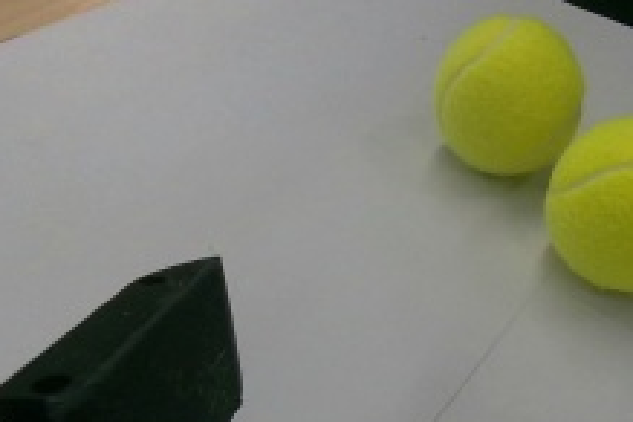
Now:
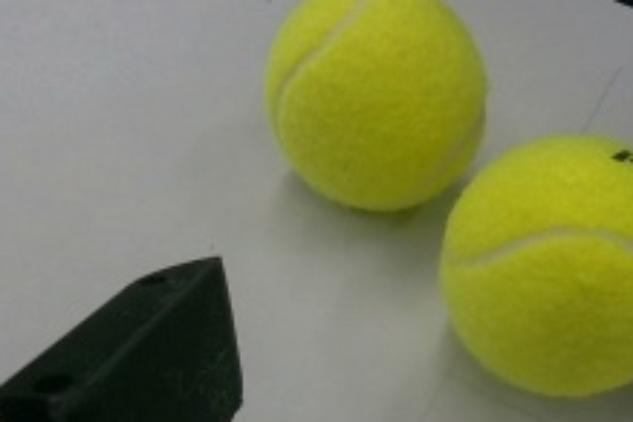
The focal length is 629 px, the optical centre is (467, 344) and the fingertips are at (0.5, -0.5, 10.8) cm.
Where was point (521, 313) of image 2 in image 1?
[599, 216]
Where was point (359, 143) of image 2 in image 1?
[498, 119]
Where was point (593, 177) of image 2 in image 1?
out of view
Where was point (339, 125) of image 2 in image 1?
[486, 107]
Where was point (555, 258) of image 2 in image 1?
[624, 181]
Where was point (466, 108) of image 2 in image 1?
[570, 102]
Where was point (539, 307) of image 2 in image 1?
[611, 212]
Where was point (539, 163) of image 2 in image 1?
[617, 126]
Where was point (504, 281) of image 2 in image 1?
[589, 197]
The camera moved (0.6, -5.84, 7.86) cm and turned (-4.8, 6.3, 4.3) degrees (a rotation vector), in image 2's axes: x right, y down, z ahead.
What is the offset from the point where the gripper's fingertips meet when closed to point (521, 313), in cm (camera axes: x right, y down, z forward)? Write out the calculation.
In image 1: (599, 216)
Lens distortion: small
Corrected for the turn = (599, 216) rotated by (4.8, -6.3, -4.3) degrees = (518, 155)
Parallax in y = 155 − 313 = -158 px
Pixels from centre = 155 − 344 = -189 px
Depth = (focal length × move down − pixels from centre × move ahead) ÷ parallax = (629 × (-5.84) − (-189) × 7.86) ÷ (-158) = (-3673.36 − (-1485.54)) ÷ (-158) = -2187.82 ÷ (-158) = 13.8 cm
Right of the camera = (x − centre x) × depth ÷ focal length = (521 − 467) × 13.8 ÷ 629 = 1.2 cm
Down from the camera = (y − centre y) × depth ÷ focal length = (313 − 344) × 13.8 ÷ 629 = -0.7 cm
From the fingertips = (right, down, depth) − fingertips = (1.2, -0.7, 13.8) − (0.5, -0.5, 10.8) = (0.7, -0.2, 3.0) cm
Between the fingers? no
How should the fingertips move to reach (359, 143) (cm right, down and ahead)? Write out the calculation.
In image 1: (498, 119)
Lens distortion: small
Corrected for the turn = (498, 119) rotated by (4.8, -6.3, -4.3) degrees = (409, 58)
Parallax in y = 58 − 143 = -85 px
Pixels from centre = 58 − 344 = -286 px
Depth = (focal length × move down − pixels from centre × move ahead) ÷ parallax = (629 × (-5.84) − (-286) × 7.86) ÷ (-85) = (-3673.36 − (-2247.96)) ÷ (-85) = -1425.4 ÷ (-85) = 16.8 cm
Right of the camera = (x − centre x) × depth ÷ focal length = (359 − 467) × 16.8 ÷ 629 = -2.9 cm
Down from the camera = (y − centre y) × depth ÷ focal length = (143 − 344) × 16.8 ÷ 629 = -5.4 cm
From the fingertips = (right, down, depth) − fingertips = (-2.9, -5.4, 16.8) − (0.5, -0.5, 10.8) = (-3.4, -4.9, 6.0) cm
Between the fingers? no
